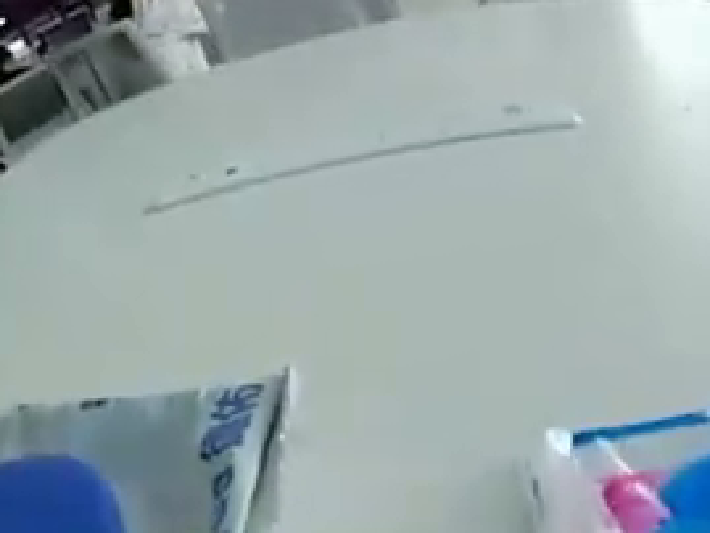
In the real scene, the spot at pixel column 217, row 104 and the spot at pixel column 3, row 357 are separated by 42.8 cm, point to point.
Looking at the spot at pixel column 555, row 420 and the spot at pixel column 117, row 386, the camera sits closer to the spot at pixel column 555, row 420.
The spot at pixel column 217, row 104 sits 61.1 cm from the camera.
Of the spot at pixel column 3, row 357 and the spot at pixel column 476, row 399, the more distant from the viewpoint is the spot at pixel column 3, row 357.
